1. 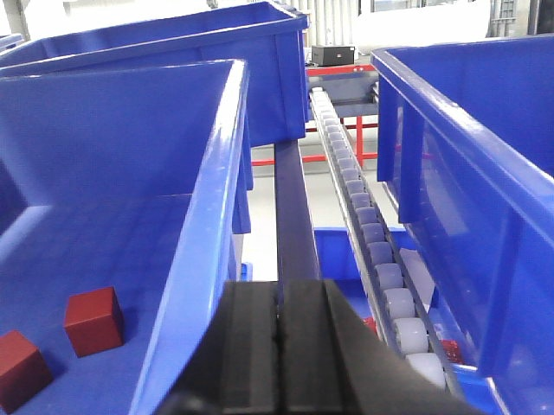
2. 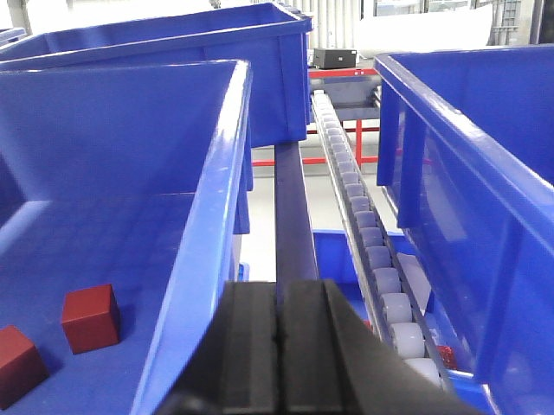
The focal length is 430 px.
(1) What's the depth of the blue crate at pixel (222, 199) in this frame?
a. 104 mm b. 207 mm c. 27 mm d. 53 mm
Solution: b
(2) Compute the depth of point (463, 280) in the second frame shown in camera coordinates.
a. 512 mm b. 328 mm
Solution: b
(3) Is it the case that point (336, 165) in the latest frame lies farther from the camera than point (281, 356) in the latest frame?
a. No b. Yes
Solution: b
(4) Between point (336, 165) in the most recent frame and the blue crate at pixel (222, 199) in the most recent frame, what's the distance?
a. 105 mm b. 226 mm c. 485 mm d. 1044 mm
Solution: c
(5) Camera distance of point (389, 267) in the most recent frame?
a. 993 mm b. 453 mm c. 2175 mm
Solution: b
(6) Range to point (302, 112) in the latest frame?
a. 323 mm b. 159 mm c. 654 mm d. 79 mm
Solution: c
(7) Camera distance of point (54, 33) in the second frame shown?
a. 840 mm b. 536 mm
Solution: a
